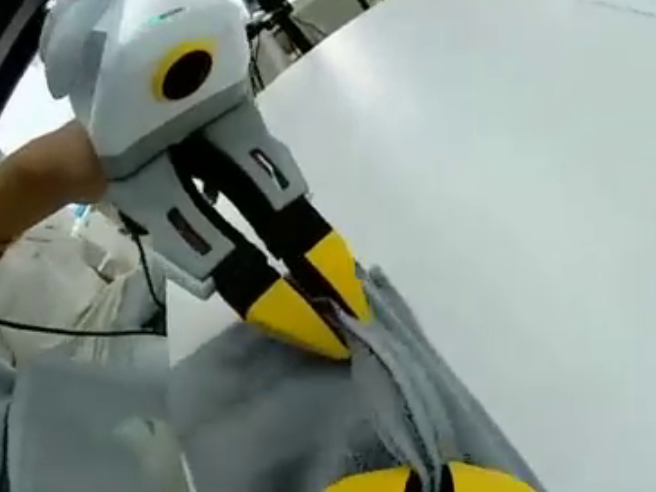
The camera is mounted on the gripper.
the point at [397, 157] vs the point at [105, 164] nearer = The point at [105, 164].
closest between the point at [251, 301] and the point at [592, 420] = The point at [592, 420].
the point at [397, 157] / the point at [251, 301] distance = 17.9 cm.
the point at [339, 45] vs the point at [483, 224] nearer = The point at [483, 224].
the point at [501, 323] depth from viewpoint = 16.2 cm.
the point at [105, 164] → the point at [339, 45] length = 55.0 cm.
Euclidean the point at [483, 224]–the point at [592, 420] = 12.1 cm.
